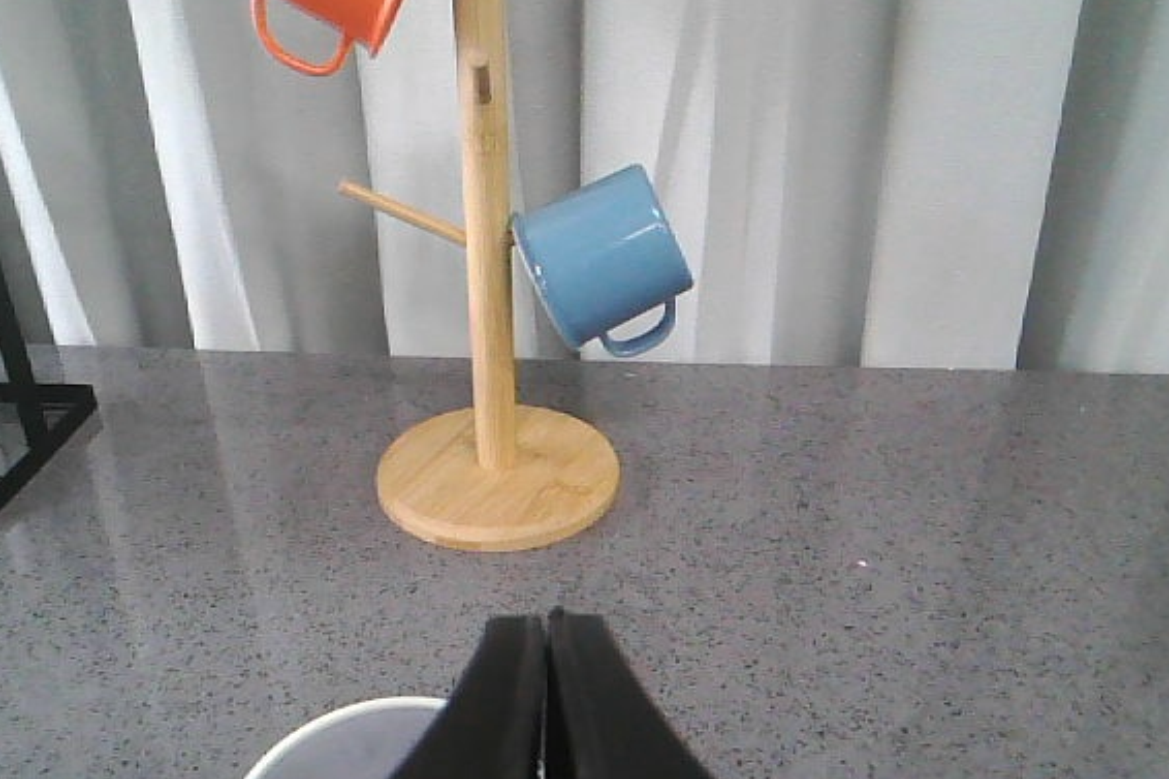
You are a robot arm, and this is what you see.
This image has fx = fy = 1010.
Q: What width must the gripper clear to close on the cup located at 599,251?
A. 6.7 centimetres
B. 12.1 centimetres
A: A
